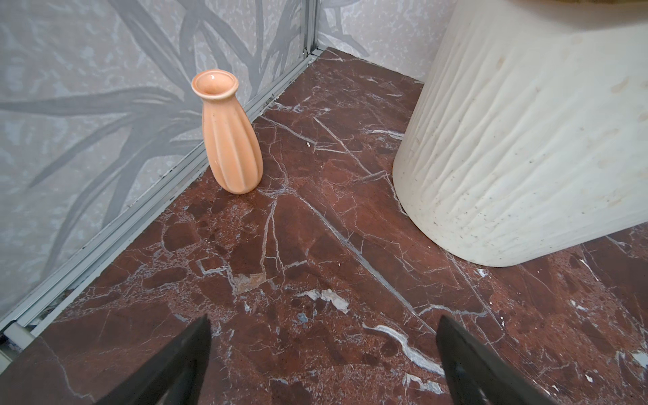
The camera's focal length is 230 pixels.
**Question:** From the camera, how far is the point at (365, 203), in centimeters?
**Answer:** 31 cm

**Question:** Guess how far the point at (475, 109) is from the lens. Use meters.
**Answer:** 0.18 m

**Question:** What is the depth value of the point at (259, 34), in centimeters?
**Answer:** 42 cm

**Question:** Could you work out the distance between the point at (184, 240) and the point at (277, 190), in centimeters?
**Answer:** 12 cm

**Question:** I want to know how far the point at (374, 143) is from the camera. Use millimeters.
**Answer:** 371 mm

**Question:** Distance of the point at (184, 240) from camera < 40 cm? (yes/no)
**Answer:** yes

